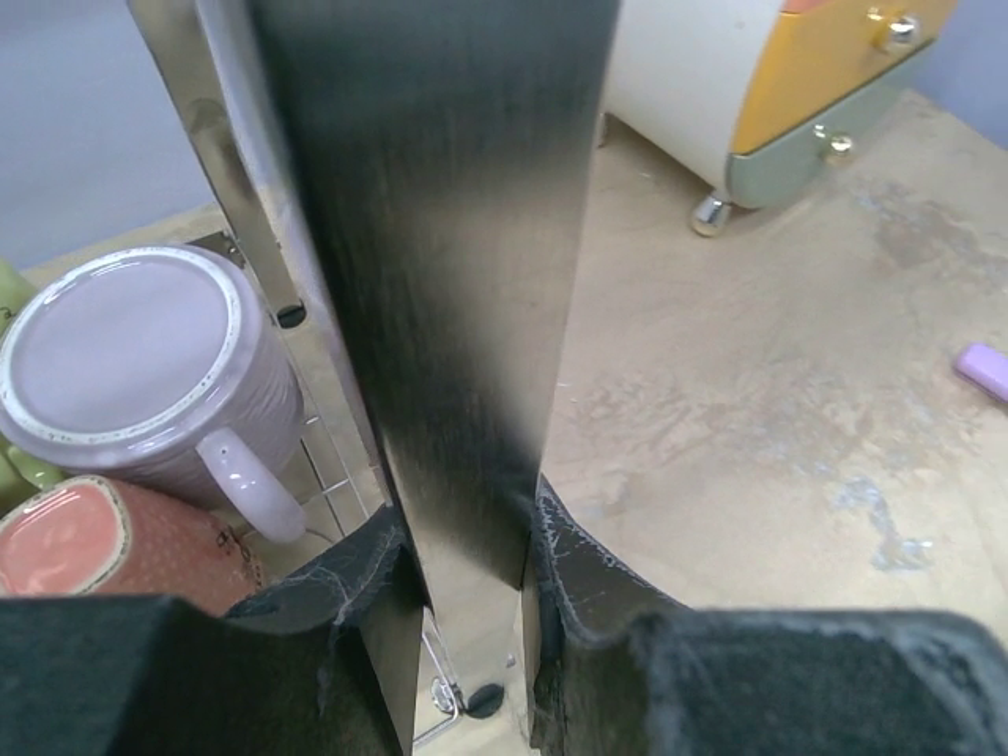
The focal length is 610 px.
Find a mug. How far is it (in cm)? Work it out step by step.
Position in the image: (148, 377)
Edge pixels: (137, 483), (215, 256)
Span in pixels = √((215 - 137)² + (483 - 256)²) = 240 px
True span ≈ 9.3 cm
Distance = focal length × true span / span in pixels = 610 × 9.3 / 240 = 23.6 cm
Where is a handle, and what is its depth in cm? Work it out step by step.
Position in the image: (254, 489)
Edge pixels: (206, 435), (295, 538)
Span in pixels = √((295 - 206)² + (538 - 435)²) = 136 px
True span ≈ 5.1 cm
Distance = focal length × true span / span in pixels = 610 × 5.1 / 136 = 22.9 cm
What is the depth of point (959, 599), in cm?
32.3
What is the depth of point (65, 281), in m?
0.238
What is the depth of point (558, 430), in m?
0.367
